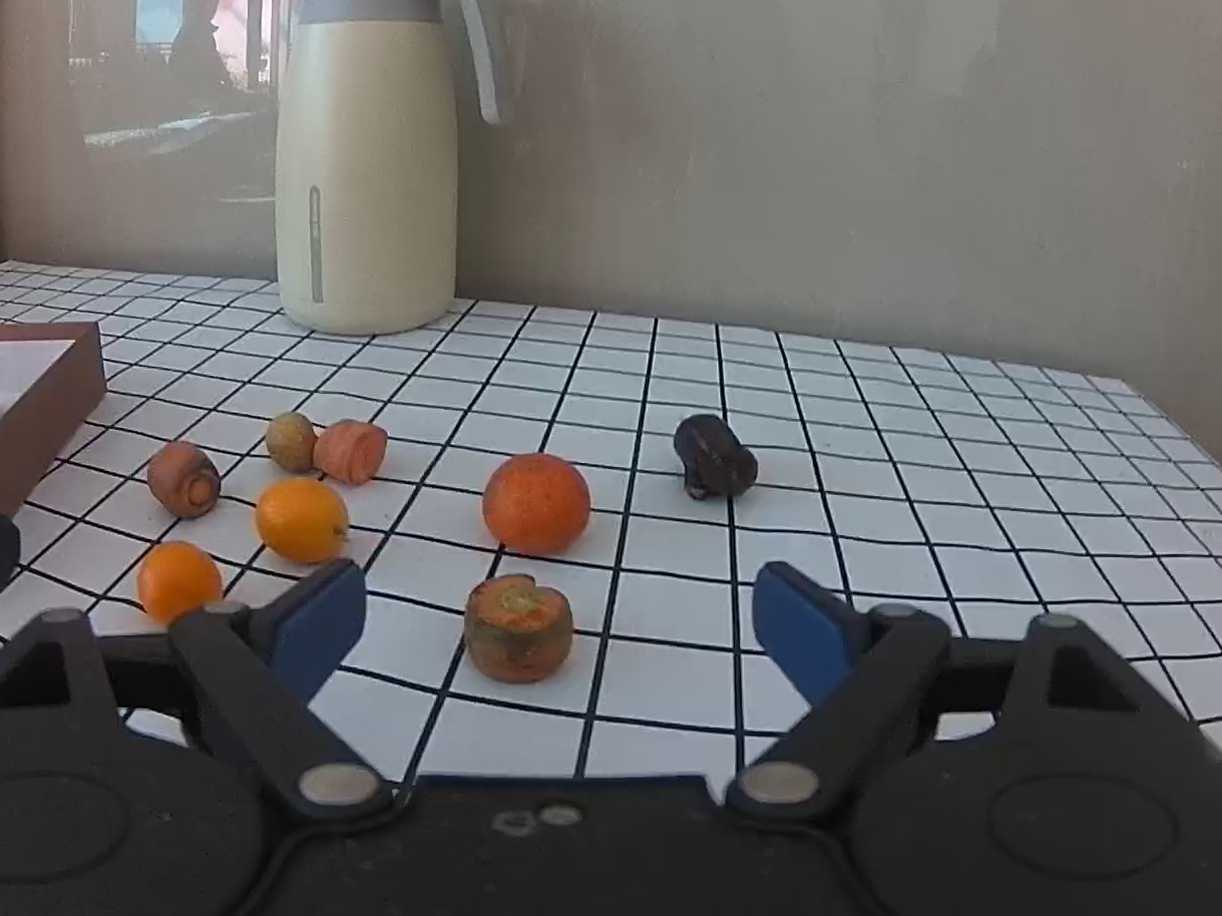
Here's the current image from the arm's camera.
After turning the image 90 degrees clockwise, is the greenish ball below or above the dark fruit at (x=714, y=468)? Above.
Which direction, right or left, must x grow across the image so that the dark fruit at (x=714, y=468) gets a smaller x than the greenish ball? Left.
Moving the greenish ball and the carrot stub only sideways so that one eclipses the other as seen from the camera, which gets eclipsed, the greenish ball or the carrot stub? The greenish ball.
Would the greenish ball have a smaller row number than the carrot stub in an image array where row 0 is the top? Yes.
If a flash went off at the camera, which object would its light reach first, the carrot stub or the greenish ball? The carrot stub.
